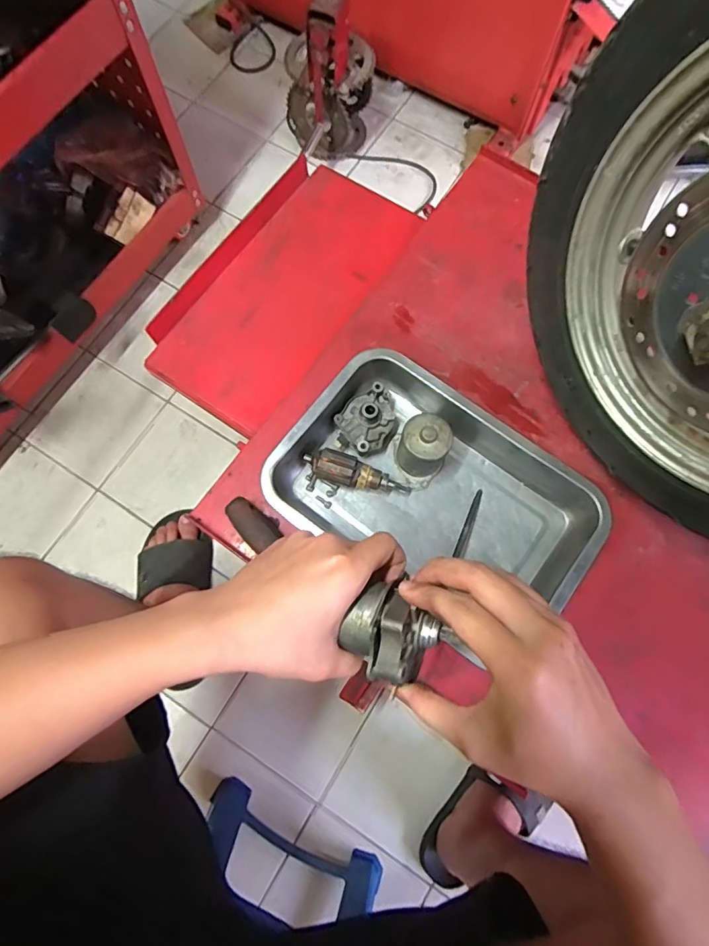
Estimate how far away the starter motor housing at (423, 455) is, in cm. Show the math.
Opposite edges: (438, 416), (407, 484)
Actual size: about 7.6 cm
Size in pixels = sqrt((438 - 407)^2 + (484 - 416)^2) = 75 px
Focal length: about 490 px
Distance from the camera = focal length * actual size / size in pixels = 490 * 7.6 / 75 = 49.7 cm
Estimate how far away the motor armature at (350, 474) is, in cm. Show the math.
Opposite edges: (303, 456), (409, 492)
Actual size: about 11.8 cm
Size in pixels = sqrt((409 - 303)^2 + (492 - 456)^2) = 112 px
Distance from the camera = focal length * actual size / size in pixels = 490 * 11.8 / 112 = 51.6 cm
